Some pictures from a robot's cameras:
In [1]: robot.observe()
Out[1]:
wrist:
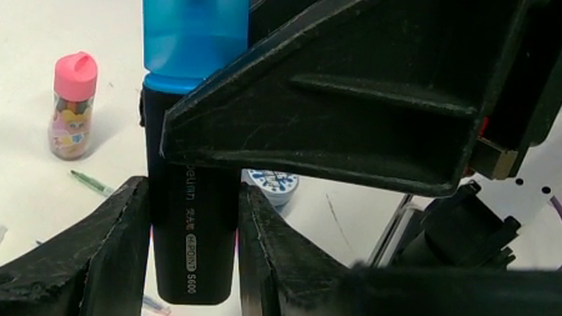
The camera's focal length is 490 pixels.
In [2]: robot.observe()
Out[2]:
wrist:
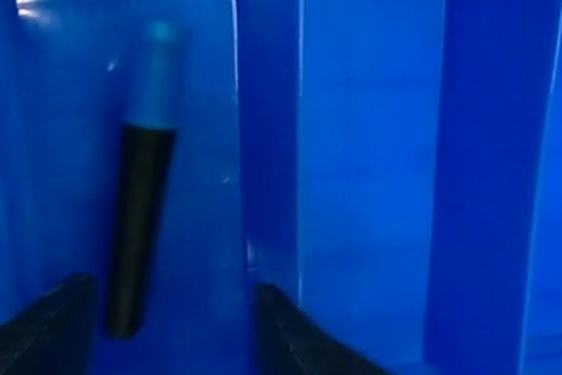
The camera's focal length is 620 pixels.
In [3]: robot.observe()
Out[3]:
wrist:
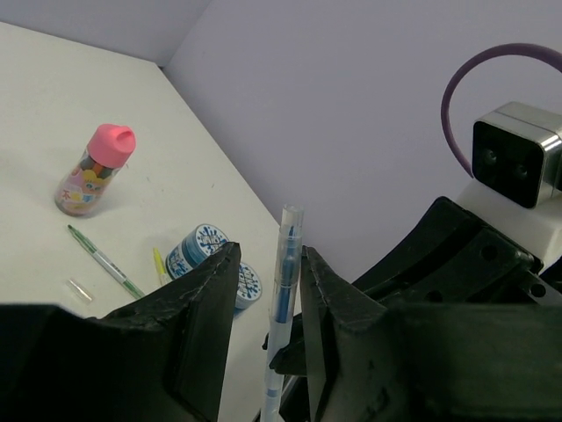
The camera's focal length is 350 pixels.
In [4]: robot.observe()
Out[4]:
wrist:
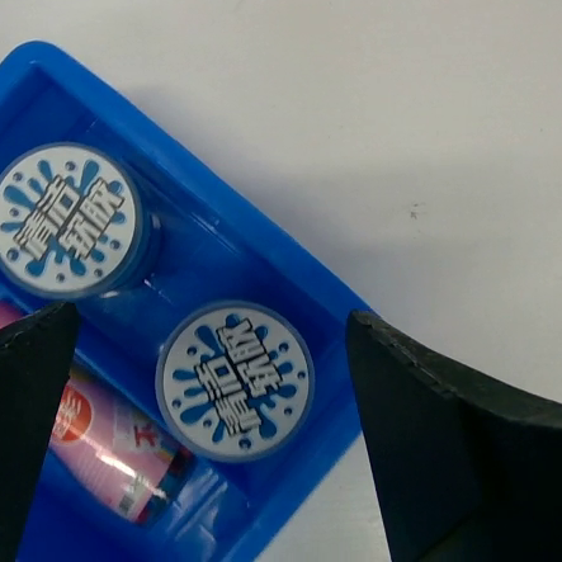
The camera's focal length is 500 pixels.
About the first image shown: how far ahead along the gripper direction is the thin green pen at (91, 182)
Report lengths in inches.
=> About 8.8 inches, forward only.
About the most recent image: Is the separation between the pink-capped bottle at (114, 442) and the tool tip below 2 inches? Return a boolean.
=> false
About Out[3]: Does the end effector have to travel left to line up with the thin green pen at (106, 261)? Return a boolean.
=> true
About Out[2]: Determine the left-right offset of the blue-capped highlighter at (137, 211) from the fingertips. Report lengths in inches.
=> Close to 0.5 inches left.
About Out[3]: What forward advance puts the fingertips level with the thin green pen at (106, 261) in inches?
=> 5.2 inches more.
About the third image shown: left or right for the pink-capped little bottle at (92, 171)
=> Left, that's it.
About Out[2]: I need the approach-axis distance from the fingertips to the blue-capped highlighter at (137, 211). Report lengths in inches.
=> Estimated 2.1 inches.
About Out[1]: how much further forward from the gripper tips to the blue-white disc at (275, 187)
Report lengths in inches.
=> Close to 8.3 inches.
